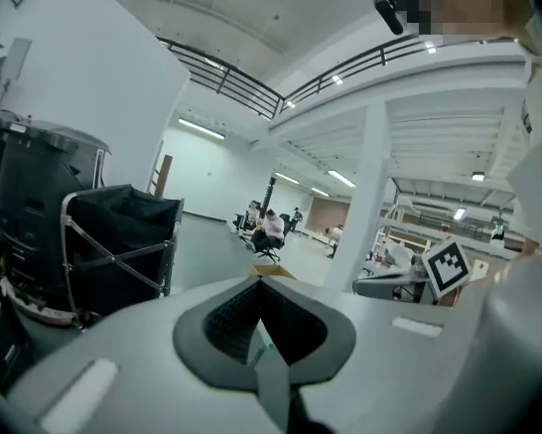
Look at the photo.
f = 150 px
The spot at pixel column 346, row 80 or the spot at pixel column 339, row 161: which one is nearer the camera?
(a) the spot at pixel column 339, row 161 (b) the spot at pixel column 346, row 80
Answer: b
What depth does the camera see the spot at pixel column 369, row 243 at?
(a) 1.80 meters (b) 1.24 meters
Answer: b
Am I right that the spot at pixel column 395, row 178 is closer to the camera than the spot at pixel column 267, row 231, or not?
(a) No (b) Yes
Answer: b
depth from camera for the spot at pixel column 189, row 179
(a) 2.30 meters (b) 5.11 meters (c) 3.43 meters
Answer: c
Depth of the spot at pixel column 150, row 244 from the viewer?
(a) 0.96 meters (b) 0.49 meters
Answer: b
